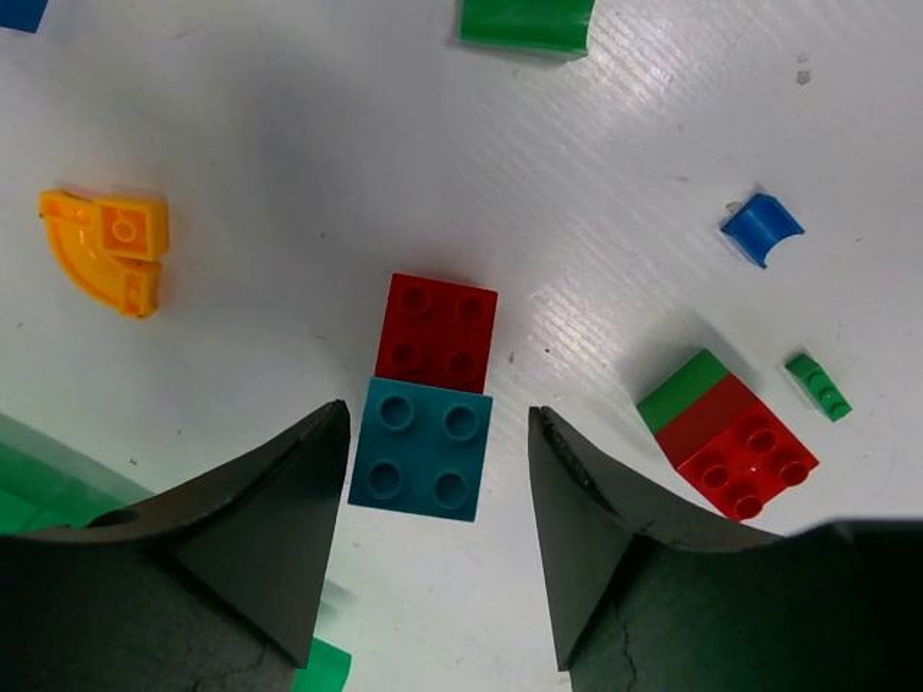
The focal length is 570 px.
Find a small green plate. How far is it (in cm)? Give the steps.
Position in the image: (818, 387)
Endpoints: (795, 356), (841, 417)
Apparent size = sqrt((841 - 795)**2 + (417 - 356)**2) = 76 px
Actual size ~ 2.6 cm
Depth = focal length * actual size / apparent size = 570 * 2.6 / 76 = 19.5 cm
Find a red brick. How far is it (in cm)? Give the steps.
Position in the image: (436, 332)
Endpoints: (384, 324), (491, 342)
Apparent size = sqrt((491 - 384)**2 + (342 - 324)**2) = 109 px
Actual size ~ 3.1 cm
Depth = focal length * actual size / apparent size = 570 * 3.1 / 109 = 16.2 cm
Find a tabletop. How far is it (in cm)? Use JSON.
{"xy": [649, 144], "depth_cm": 16.6}
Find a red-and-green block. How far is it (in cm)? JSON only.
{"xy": [729, 434], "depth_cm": 16.2}
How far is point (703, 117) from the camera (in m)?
0.163
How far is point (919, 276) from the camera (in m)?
0.184
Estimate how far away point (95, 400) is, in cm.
19.5
